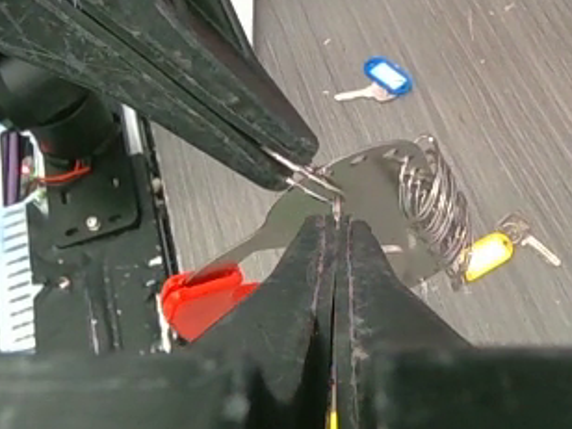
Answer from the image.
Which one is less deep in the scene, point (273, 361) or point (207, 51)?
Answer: point (273, 361)
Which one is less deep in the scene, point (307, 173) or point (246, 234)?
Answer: point (307, 173)
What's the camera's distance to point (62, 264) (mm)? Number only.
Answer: 579
